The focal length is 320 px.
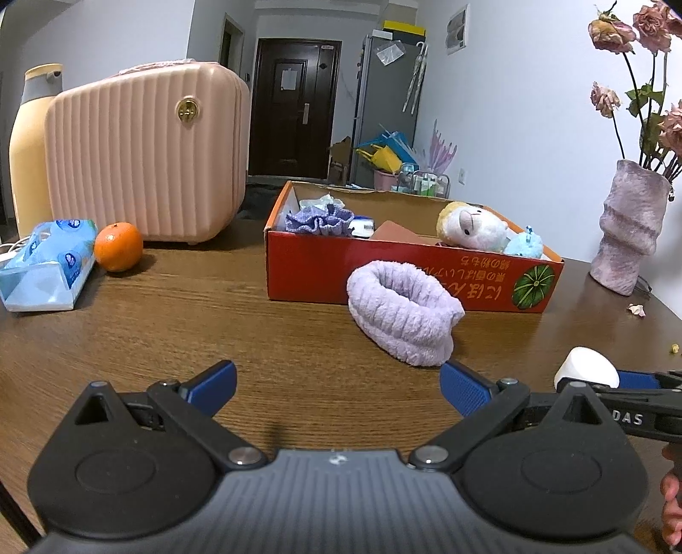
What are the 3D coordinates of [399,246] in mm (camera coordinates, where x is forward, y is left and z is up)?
(274, -52, 34)

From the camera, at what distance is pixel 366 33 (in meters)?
3.42

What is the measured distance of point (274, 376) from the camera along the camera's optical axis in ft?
0.71

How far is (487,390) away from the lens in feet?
0.33

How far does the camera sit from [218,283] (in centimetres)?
31.8

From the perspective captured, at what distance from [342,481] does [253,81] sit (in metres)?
4.85

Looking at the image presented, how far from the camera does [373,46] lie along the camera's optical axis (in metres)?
2.23

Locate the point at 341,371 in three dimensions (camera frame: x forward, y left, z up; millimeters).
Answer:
(229, -1, -63)

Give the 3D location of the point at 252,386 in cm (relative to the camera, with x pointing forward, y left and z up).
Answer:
(20.5, 6.0, -7.0)

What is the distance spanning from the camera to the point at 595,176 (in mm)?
686

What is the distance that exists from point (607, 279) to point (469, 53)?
68.87 inches

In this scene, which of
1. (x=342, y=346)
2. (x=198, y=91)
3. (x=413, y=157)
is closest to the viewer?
(x=342, y=346)

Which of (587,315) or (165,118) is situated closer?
(165,118)

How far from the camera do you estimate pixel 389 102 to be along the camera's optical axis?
250.4 centimetres

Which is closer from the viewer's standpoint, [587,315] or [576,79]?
[587,315]

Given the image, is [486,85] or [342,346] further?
[486,85]

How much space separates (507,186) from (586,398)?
1.39 m

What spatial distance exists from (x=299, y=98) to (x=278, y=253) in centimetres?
451.0

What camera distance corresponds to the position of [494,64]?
1.20 m

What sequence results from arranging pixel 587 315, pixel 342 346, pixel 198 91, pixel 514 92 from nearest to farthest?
pixel 342 346
pixel 198 91
pixel 587 315
pixel 514 92

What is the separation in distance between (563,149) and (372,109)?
6.849 ft

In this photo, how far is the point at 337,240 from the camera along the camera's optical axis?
0.27m

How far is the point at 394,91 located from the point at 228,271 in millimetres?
2793
